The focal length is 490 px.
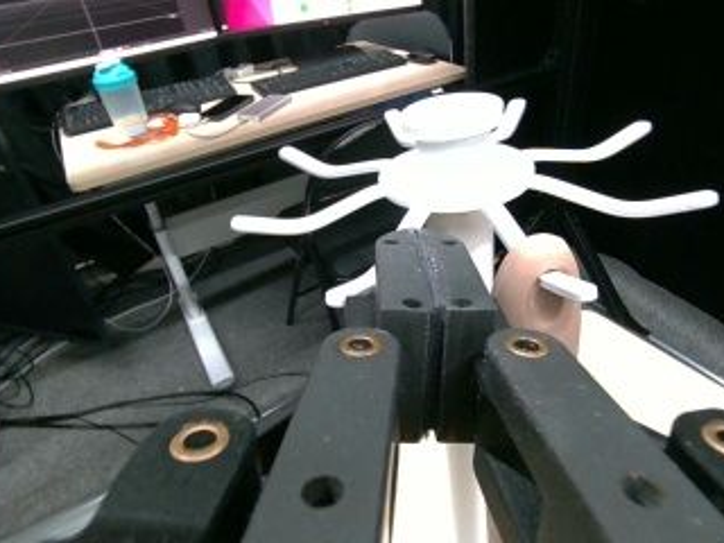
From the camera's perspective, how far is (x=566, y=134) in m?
1.33

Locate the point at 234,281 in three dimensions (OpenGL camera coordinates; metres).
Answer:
(-0.499, -0.040, -1.956)

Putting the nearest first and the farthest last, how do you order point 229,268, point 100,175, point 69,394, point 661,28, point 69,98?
point 100,175, point 661,28, point 69,98, point 69,394, point 229,268

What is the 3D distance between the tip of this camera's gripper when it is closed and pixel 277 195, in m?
1.68

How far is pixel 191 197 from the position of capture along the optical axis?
1.64 metres

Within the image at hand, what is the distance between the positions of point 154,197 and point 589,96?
118.6 cm

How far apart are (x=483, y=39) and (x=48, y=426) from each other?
160.4 cm

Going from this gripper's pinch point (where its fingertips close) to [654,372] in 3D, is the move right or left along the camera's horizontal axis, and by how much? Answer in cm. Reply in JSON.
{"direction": "right", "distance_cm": 34.0}

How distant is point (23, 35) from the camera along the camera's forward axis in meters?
1.22

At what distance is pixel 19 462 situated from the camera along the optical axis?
137.5 cm

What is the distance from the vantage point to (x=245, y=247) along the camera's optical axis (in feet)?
7.06

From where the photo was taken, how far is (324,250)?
1.26 metres

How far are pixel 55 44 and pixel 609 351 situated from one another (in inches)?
56.47

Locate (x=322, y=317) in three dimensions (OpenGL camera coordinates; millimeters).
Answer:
(-134, -161, -1714)

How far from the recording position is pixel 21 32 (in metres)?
1.22

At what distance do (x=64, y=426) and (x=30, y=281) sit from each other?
0.45 metres

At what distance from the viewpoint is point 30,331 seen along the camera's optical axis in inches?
67.25

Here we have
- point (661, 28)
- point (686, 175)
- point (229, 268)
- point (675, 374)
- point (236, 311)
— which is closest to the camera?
point (675, 374)

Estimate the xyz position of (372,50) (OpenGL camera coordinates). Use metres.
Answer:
(0.036, 0.724, -1.610)

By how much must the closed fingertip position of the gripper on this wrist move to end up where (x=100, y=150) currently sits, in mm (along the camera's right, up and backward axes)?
(-597, 273, -1008)

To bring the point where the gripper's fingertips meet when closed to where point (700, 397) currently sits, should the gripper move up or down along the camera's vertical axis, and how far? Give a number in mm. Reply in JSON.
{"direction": "down", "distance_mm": 141}

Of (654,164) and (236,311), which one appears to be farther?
(236,311)

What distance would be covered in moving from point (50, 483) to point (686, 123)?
1.86 m

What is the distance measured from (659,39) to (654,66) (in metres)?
0.06

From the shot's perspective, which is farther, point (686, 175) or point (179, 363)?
point (179, 363)

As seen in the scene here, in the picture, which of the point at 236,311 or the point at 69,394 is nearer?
the point at 69,394

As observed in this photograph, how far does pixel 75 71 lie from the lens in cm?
128.8
